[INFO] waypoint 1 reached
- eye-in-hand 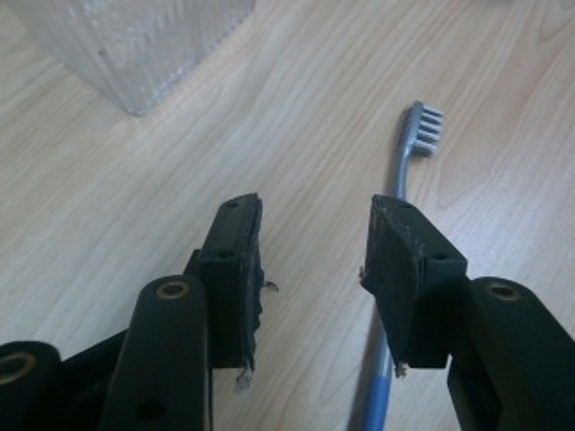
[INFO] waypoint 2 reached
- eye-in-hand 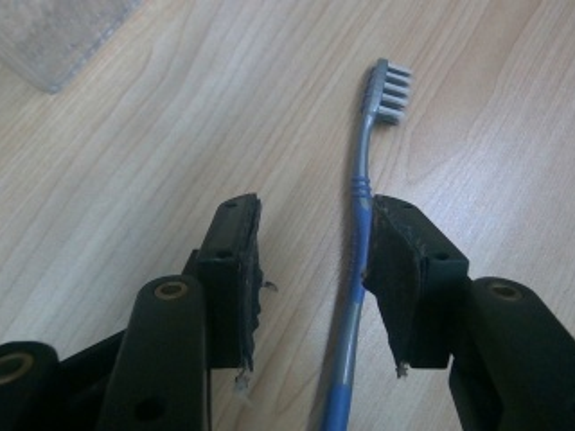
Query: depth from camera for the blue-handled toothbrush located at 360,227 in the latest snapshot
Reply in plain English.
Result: 161 mm.
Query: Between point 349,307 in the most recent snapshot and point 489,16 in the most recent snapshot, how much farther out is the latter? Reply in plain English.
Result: By about 35 mm.
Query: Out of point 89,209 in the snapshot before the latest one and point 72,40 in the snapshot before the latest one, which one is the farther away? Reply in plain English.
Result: I'd go with point 89,209 in the snapshot before the latest one.
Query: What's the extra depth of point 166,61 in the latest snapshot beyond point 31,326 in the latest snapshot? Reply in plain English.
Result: Just about 25 mm.
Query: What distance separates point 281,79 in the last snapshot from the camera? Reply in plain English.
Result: 176 mm.
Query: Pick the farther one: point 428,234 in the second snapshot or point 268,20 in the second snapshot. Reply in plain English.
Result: My answer is point 268,20 in the second snapshot.
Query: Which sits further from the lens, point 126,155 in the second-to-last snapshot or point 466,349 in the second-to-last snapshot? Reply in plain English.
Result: It's point 126,155 in the second-to-last snapshot.
